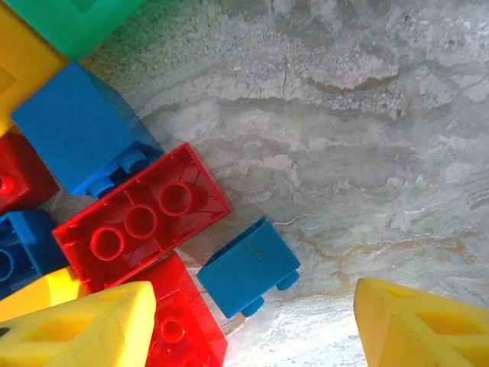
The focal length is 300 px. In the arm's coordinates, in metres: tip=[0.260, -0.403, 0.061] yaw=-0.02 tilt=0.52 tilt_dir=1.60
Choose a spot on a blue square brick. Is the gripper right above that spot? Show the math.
Blue square brick: at (31, 254)
Spot straight below the gripper: (253, 288)
Offset right in the image ≈ -0.086 m
Offset up in the image ≈ 0.009 m
Image right, in the arm's axes = (cos(yaw), sin(yaw)) = (cos(-0.02), sin(-0.02)) = (1.000, -0.020)
Image up, in the arm's axes = (-sin(yaw), cos(yaw)) = (0.020, 1.000)
Move = offset right × image right + offset up × image up = -0.086 × (1.000, -0.020) + 0.009 × (0.020, 1.000) = (-0.086, 0.011) m
Target = tip + move = (0.260, -0.403) + (-0.086, 0.011) = (0.174, -0.392) m
Length of the move = √((-0.086)² + 0.011²) = 0.087 m
Lined up (within 0.02 m)? 0.087 ≥ 0.02, so no
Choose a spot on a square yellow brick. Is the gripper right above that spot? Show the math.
Square yellow brick: at (29, 63)
Spot straight below the gripper: (253, 288)
Offset right in the image ≈ -0.078 m
Offset up in the image ≈ 0.077 m
Image right, in the arm's axes = (cos(yaw), sin(yaw)) = (cos(-0.02), sin(-0.02)) = (1.000, -0.020)
Image up, in the arm's axes = (-sin(yaw), cos(yaw)) = (0.020, 1.000)
Move = offset right × image right + offset up × image up = -0.078 × (1.000, -0.020) + 0.077 × (0.020, 1.000) = (-0.076, 0.079) m
Target = tip + move = (0.260, -0.403) + (-0.076, 0.079) = (0.184, -0.324) m
Length of the move = √((-0.076)² + 0.079²) = 0.110 m
Lined up (within 0.02 m)? 0.110 ≥ 0.02, so no
